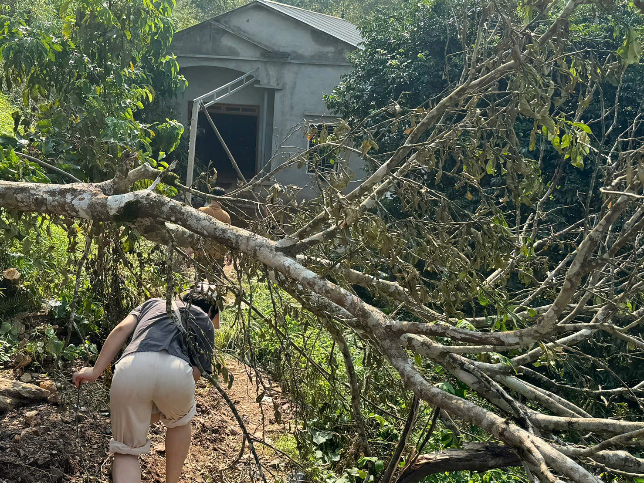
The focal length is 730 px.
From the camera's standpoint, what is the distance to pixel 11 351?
4.95 meters

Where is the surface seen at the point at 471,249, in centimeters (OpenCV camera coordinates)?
(85, 5, 430)

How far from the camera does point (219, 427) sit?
543 cm

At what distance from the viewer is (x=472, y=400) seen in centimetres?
486

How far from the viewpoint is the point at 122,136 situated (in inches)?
236

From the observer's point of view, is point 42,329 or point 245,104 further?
point 245,104

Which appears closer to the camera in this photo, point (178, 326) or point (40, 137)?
point (178, 326)

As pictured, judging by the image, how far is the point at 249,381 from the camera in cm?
429

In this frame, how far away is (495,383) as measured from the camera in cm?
298

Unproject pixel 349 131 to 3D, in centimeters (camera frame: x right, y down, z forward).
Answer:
(14, -57, 385)

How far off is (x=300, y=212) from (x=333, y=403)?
175 centimetres

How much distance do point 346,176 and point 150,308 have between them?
146 centimetres

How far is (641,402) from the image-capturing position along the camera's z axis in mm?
3308

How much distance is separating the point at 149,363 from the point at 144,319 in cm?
29

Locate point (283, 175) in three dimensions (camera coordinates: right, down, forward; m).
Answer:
(-0.76, -1.29, 14.25)

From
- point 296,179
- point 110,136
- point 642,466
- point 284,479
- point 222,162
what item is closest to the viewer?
point 642,466

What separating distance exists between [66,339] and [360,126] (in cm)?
257

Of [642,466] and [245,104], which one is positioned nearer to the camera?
[642,466]

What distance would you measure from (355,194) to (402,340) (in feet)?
3.04

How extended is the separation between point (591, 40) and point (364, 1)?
24.1 m

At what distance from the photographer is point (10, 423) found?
4.17m

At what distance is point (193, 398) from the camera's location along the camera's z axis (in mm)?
4023

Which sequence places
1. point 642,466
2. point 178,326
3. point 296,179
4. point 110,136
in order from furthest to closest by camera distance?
point 296,179, point 110,136, point 178,326, point 642,466
